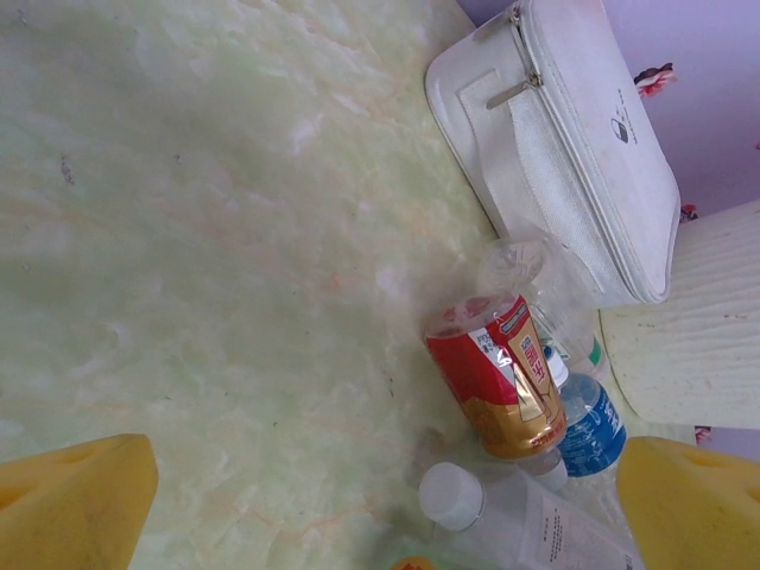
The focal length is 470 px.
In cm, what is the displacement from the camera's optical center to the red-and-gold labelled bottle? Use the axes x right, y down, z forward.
(6.9, 5.5, 26.8)

